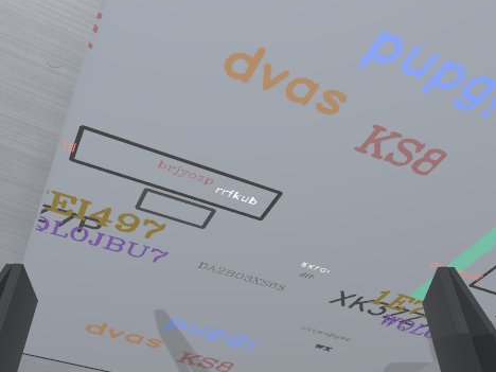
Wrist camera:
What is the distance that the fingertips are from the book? About 1.5in.
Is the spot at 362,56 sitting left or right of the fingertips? Right.
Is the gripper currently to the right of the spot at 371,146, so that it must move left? No.
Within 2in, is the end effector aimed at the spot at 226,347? No.
